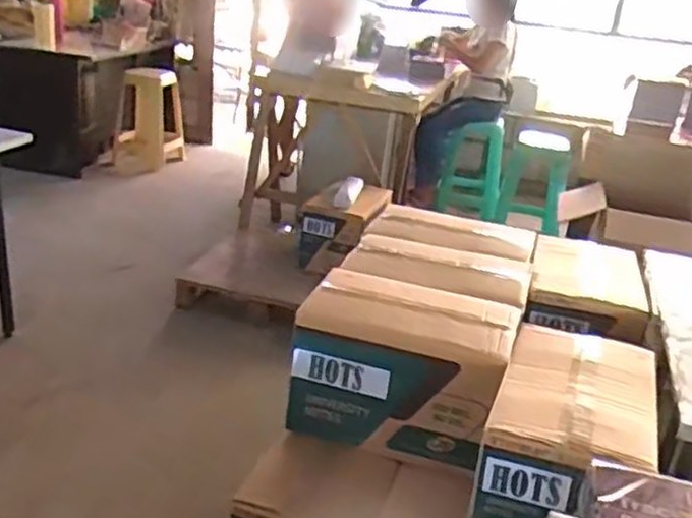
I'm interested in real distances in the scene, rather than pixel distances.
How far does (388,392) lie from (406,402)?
0.04 metres

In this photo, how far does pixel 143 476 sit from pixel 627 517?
1.85 meters

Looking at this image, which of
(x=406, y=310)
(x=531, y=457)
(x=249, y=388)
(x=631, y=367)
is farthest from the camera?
(x=249, y=388)

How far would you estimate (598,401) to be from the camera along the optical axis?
4.348 feet

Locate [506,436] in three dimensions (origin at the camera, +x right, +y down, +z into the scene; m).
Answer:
(0.269, 0.298, 1.242)

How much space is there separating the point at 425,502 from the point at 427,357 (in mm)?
301

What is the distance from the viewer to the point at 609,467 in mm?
763

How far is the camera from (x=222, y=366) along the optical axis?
238.4cm

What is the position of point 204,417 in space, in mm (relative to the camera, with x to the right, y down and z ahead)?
(-452, 505, 2328)

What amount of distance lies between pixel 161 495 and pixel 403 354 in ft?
3.61

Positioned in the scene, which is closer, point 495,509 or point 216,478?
point 495,509

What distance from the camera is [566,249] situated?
2114mm

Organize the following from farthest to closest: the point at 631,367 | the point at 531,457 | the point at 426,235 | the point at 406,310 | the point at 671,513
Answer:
the point at 426,235 → the point at 406,310 → the point at 631,367 → the point at 531,457 → the point at 671,513

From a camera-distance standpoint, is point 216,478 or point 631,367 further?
point 216,478

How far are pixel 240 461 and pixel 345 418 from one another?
81.6 centimetres

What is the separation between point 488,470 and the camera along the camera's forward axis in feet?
4.10

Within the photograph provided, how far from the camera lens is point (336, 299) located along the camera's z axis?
1.62m

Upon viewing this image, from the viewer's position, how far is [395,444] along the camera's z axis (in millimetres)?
1577

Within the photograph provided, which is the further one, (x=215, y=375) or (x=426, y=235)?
(x=215, y=375)

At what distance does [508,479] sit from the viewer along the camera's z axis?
1.25m

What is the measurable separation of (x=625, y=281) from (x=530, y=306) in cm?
29.0

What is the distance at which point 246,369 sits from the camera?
2.39 m

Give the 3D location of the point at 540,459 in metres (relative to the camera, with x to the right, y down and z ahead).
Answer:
(0.324, 0.334, 1.230)
